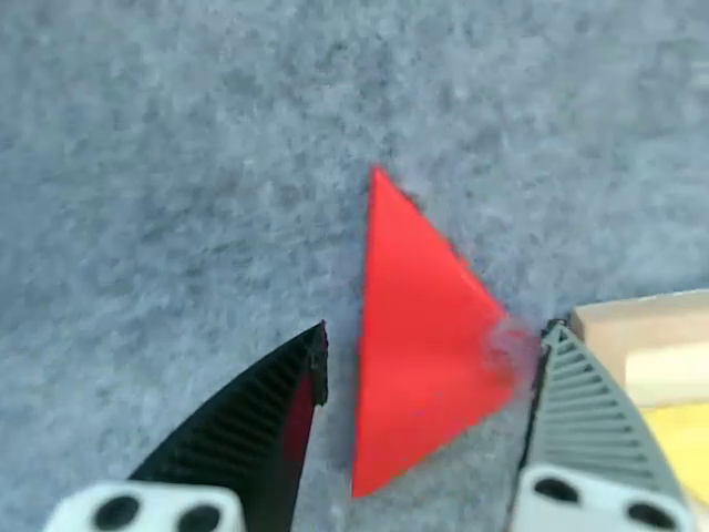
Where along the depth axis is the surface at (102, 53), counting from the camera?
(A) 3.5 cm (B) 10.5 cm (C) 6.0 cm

(B) 10.5 cm

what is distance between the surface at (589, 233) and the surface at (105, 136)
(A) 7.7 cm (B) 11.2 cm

(B) 11.2 cm

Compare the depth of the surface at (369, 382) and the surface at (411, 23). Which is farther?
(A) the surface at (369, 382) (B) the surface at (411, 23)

(A) the surface at (369, 382)

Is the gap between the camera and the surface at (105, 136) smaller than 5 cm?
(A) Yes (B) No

(B) No

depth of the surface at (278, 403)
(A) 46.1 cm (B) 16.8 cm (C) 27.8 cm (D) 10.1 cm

(D) 10.1 cm

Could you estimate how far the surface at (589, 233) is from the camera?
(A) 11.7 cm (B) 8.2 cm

(A) 11.7 cm

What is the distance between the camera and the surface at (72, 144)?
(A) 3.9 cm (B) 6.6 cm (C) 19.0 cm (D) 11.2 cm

(D) 11.2 cm

